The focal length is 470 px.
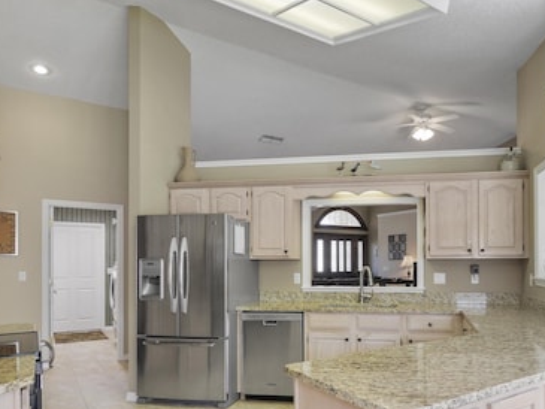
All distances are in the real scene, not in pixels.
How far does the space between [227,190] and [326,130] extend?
287 centimetres

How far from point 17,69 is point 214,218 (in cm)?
299

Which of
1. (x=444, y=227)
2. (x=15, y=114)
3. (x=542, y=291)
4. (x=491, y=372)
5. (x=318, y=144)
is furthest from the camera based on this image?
(x=318, y=144)

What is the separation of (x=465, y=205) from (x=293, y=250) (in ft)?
5.43

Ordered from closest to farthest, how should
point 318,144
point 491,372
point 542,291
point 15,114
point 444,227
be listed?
point 491,372 → point 542,291 → point 444,227 → point 15,114 → point 318,144

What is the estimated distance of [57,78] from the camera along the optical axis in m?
5.76

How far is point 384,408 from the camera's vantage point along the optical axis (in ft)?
3.94

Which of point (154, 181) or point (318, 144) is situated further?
point (318, 144)

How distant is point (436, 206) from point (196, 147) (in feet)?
14.7

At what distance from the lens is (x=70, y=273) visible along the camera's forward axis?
8.58 meters

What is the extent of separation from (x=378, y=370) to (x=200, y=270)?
2664mm

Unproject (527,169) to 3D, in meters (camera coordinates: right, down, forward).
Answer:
(2.17, -0.31, 3.75)

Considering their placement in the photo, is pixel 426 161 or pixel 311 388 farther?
pixel 426 161

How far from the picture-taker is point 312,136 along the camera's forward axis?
7293 mm

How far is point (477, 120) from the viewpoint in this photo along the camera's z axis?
590cm

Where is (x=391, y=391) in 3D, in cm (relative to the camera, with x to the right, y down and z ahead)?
(37, 58, 134)

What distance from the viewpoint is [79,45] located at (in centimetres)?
534

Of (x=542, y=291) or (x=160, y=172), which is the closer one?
(x=542, y=291)

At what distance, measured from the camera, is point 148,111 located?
469 centimetres

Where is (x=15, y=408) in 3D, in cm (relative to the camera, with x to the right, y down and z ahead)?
(-87, 71, 170)

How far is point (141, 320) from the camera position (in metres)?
4.22

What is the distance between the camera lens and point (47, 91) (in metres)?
5.95

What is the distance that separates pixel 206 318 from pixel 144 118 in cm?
192
